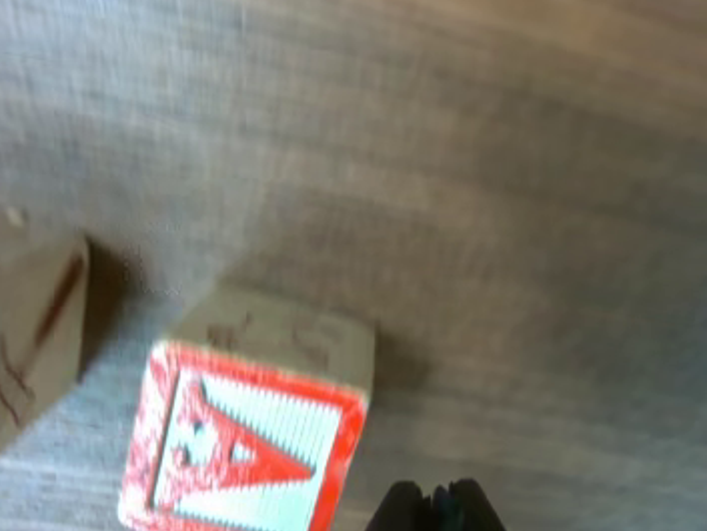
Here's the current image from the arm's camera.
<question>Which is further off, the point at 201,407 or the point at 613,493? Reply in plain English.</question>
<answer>Farther: the point at 613,493</answer>
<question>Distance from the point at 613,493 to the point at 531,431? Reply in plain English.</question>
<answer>About 2.3 centimetres apart.</answer>
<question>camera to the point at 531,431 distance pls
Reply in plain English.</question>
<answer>It's about 12.1 centimetres away.</answer>
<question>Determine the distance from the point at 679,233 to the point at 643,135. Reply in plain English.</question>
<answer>Estimated: 1.9 centimetres.</answer>
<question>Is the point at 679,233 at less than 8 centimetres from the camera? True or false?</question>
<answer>False</answer>
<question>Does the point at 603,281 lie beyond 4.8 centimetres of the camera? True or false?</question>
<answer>True</answer>
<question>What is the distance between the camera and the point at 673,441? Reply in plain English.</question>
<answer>The depth is 12.0 centimetres.</answer>
